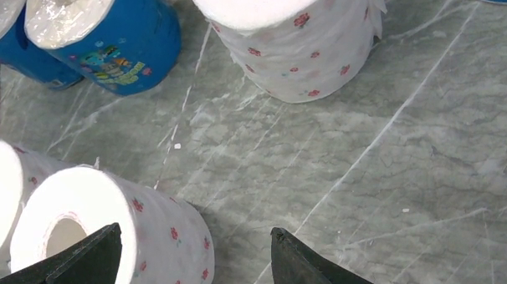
Q1. Sweeping right in the camera image, does the gripper travel toward or away from the red-dotted white roll near (84, 199)?
A1. Away from.

Q2. After rotating the image 180 degrees, would the blue roll near (108, 31) be shown lower than the red-dotted white roll near (84, 199)?
A2. Yes.

Q3. Working up from the photo's lower edge, would the blue roll near (108, 31) be met later than the red-dotted white roll near (84, 199)?
A3. Yes.

